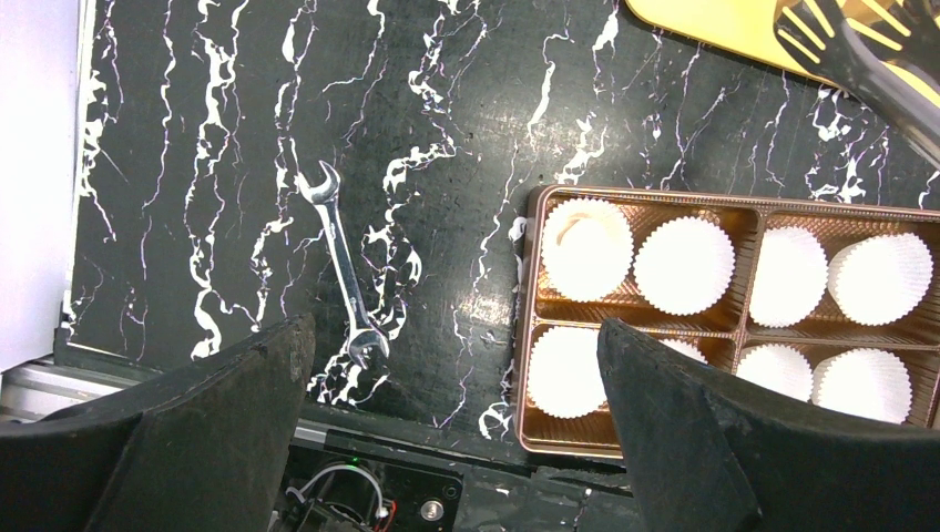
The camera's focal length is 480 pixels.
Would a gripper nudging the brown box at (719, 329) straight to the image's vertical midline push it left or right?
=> Left.
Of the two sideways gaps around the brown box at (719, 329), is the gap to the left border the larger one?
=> Yes.
